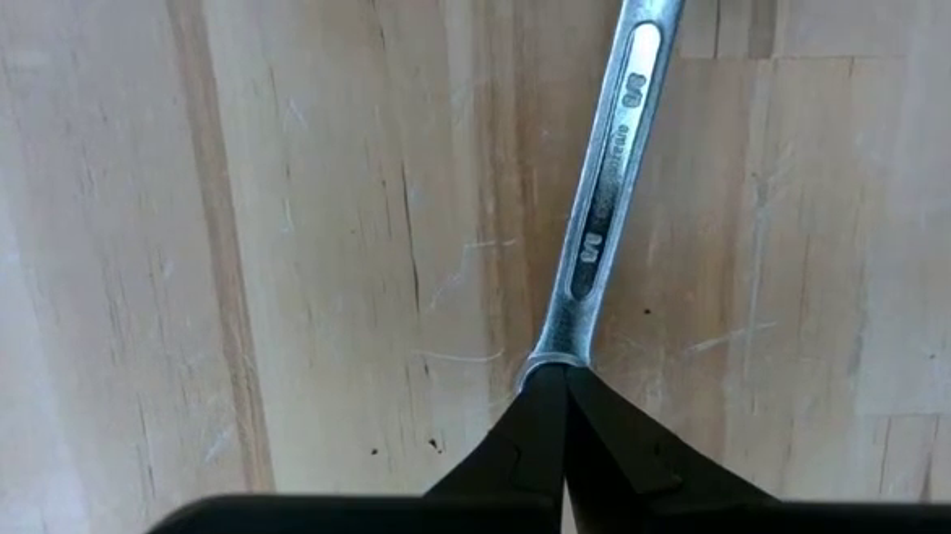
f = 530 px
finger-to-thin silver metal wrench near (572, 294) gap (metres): 0.02
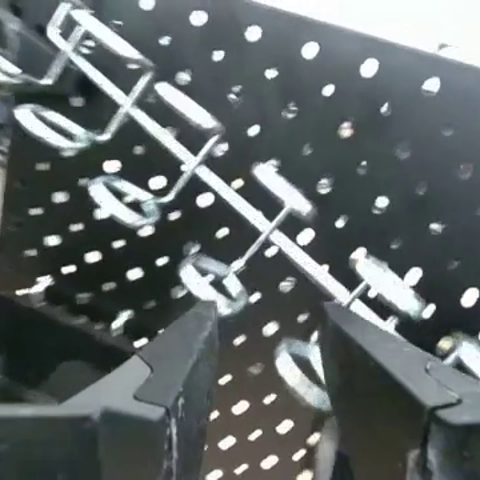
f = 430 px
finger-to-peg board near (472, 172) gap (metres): 0.12
